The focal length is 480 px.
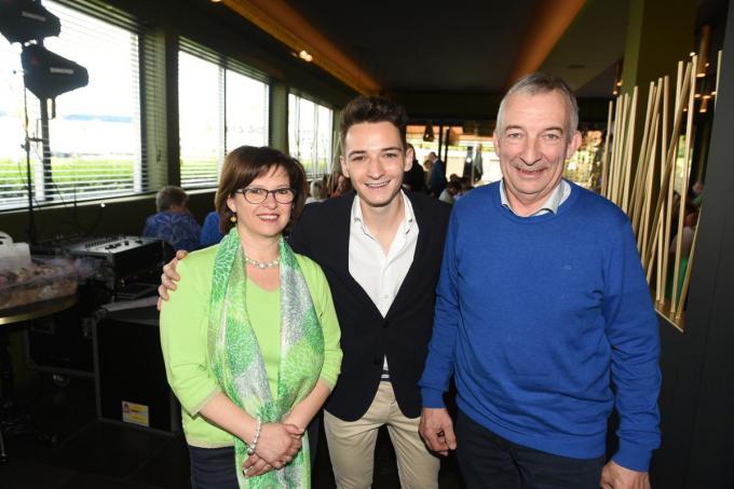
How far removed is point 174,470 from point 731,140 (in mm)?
2938

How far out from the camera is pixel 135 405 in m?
2.88

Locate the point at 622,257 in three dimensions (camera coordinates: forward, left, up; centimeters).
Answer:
(118, -63, -3)

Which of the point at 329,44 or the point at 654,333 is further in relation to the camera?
the point at 329,44

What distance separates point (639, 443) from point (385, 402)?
824 mm

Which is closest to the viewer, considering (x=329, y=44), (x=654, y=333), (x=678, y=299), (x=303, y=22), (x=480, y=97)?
(x=654, y=333)

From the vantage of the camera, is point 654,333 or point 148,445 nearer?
point 654,333

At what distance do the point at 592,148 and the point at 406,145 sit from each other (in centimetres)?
954

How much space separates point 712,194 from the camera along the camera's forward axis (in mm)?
1729

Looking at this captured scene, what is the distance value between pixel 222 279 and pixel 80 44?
361cm

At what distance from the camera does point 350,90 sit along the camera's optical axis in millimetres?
11266

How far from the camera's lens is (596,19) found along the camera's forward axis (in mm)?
4945

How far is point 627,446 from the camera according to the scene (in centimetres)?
120

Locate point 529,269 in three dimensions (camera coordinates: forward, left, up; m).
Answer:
(1.26, -0.43, -0.07)

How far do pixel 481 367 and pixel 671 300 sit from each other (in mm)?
1522

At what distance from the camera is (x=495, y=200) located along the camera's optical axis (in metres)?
1.39

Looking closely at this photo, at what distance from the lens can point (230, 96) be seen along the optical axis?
646cm

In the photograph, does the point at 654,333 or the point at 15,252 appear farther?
the point at 15,252

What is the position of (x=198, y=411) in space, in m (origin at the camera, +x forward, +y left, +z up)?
(1.31, 0.46, -0.46)

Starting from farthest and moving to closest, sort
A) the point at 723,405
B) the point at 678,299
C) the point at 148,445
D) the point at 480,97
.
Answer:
1. the point at 480,97
2. the point at 148,445
3. the point at 678,299
4. the point at 723,405

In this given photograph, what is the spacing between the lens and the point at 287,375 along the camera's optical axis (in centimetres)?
139

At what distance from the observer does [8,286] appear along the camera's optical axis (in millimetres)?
2475

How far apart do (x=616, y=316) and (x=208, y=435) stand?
115cm
